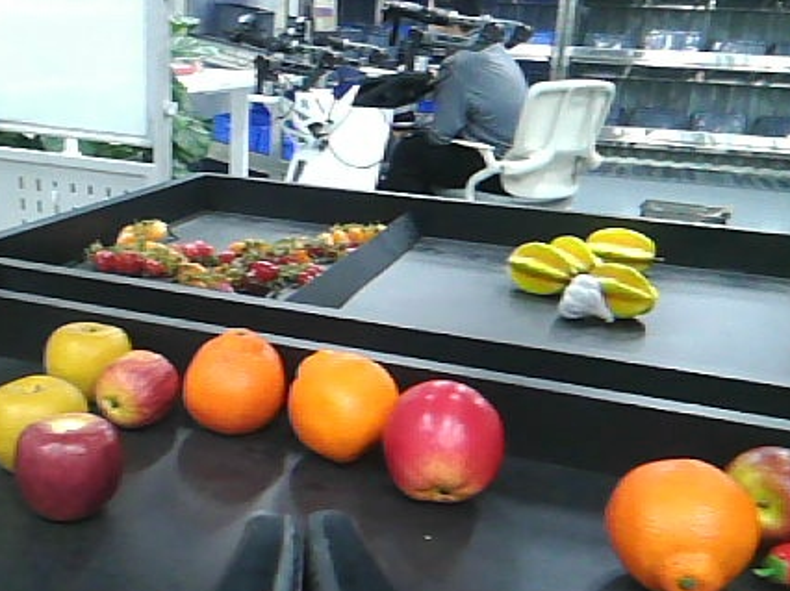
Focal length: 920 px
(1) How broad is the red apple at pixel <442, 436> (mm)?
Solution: about 94mm
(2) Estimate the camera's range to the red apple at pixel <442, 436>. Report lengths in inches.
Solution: about 27.5in
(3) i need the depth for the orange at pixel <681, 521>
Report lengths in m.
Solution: about 0.596m
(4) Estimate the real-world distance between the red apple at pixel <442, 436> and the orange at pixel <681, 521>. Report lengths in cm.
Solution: about 17.8cm
